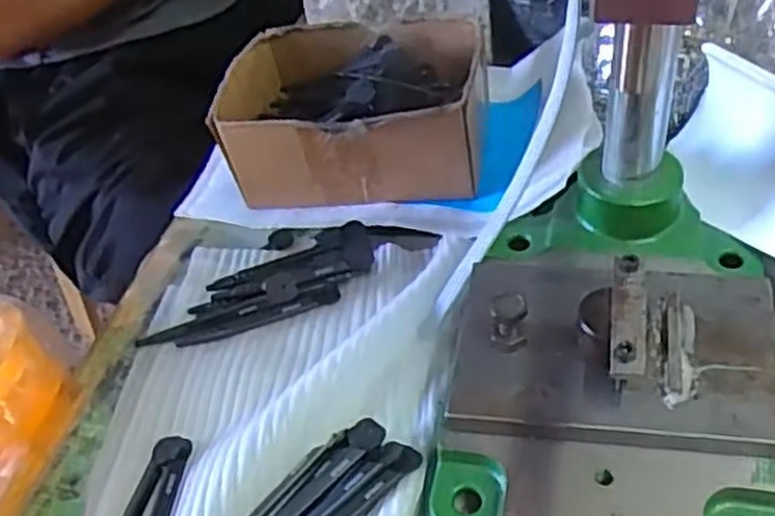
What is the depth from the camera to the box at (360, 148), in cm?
53.8
